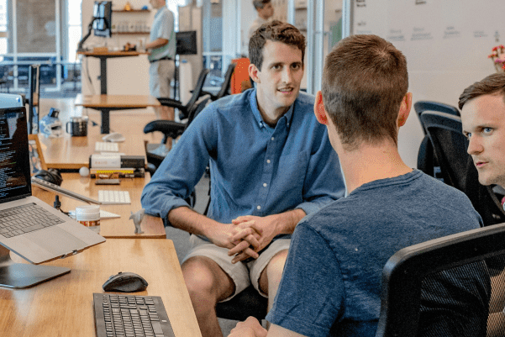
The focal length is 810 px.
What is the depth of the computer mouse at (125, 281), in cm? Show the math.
Endpoints: (103, 283), (148, 283)
True size ≈ 10.2 cm
Size in pixels = 148 − 103 = 45 px
Distance from the camera = focal length × true size ÷ size in pixels = 810 × 10.2 ÷ 45 = 183.6 cm
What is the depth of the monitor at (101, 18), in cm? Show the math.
Endpoints: (102, 0), (100, 36)
True size ≈ 35.8 cm
Size in pixels = √((102 − 100)² + (36 − 0)²) = 36 px
Distance from the camera = focal length × true size ÷ size in pixels = 810 × 35.8 ÷ 36 = 805.5 cm
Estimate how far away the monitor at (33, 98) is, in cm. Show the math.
Endpoints: (34, 64), (33, 133)
True size ≈ 35.1 cm
Size in pixels = √((34 − 33)² + (133 − 64)²) = 69 px
Distance from the camera = focal length × true size ÷ size in pixels = 810 × 35.1 ÷ 69 = 412.0 cm
